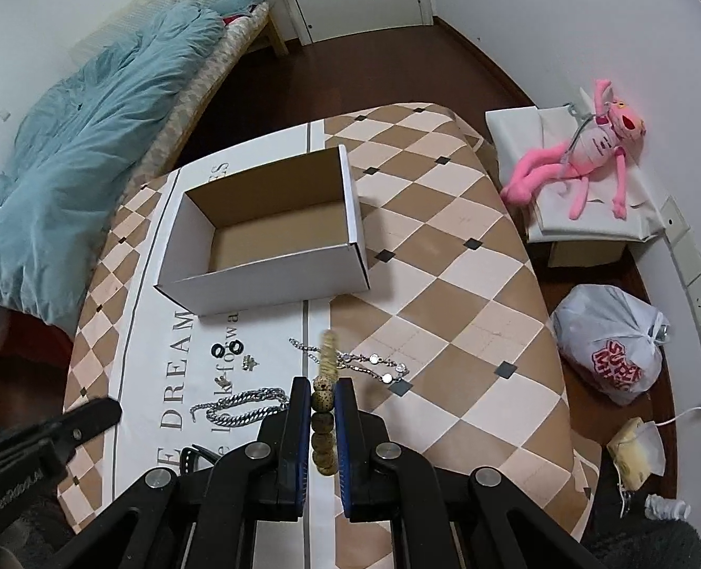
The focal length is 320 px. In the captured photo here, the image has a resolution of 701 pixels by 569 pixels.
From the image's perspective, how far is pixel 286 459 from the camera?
0.229ft

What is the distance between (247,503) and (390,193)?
31.9cm

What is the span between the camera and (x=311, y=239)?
0.319 meters

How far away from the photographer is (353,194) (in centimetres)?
26.9

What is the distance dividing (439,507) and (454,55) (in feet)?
6.279

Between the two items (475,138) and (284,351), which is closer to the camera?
(284,351)

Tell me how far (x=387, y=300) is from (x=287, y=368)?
101mm

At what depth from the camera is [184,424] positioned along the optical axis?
0.250 m

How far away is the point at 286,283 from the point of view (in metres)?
0.263

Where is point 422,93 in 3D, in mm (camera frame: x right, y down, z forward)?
(322, -820, 1200)

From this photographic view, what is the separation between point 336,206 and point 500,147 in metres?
0.593

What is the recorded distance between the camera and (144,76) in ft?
1.843

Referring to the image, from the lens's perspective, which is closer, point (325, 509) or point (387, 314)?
point (325, 509)

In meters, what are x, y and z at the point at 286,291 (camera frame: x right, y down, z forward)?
(-0.054, 0.006, 0.273)

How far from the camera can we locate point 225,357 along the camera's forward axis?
0.277 meters

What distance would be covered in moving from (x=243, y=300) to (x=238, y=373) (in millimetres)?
66

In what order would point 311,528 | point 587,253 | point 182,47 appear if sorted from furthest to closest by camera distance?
point 182,47
point 587,253
point 311,528

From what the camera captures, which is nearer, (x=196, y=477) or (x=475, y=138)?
(x=196, y=477)

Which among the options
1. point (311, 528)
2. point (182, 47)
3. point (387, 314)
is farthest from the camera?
point (182, 47)

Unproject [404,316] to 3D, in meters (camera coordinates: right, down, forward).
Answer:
(0.044, 0.026, 0.263)

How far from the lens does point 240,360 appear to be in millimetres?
273

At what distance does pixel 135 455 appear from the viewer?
24.0 centimetres

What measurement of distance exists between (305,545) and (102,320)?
368 mm
